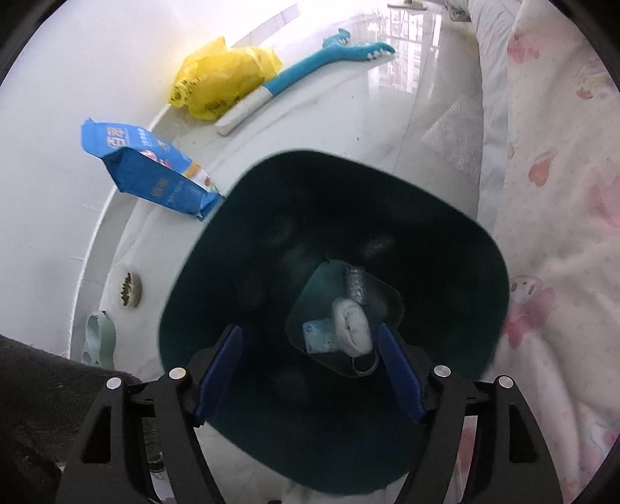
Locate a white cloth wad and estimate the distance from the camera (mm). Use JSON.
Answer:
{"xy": [351, 324], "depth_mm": 360}

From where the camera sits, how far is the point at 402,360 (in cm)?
8.3

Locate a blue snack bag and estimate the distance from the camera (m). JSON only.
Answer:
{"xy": [147, 171], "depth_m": 0.325}

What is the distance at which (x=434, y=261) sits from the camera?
0.20 metres

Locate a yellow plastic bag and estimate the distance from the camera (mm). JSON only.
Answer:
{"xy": [221, 83], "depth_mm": 479}

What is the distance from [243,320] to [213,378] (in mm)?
217

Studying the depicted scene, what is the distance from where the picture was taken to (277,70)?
535 mm

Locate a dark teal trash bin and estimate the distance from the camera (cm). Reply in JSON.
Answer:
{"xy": [446, 248], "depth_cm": 17.1}

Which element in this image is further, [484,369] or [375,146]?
[375,146]

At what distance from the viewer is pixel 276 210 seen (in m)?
0.22

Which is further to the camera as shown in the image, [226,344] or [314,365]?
[314,365]

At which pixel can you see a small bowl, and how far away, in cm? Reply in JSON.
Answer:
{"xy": [126, 289], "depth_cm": 53.2}

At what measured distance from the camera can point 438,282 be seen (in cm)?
22.8

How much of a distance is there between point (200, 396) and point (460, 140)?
62.7 centimetres

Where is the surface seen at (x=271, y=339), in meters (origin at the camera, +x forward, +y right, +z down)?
(0.376, -0.063, 0.127)

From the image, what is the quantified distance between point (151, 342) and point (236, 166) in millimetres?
496

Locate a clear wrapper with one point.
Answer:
(357,285)

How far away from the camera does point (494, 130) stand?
19.4cm

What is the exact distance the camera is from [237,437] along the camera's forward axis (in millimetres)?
134

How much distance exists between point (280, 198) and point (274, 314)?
220mm

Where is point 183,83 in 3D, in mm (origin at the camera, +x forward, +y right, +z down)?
(449, -345, -488)

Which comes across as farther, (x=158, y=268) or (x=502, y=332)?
(x=158, y=268)

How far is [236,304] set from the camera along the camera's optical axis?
25.6 cm
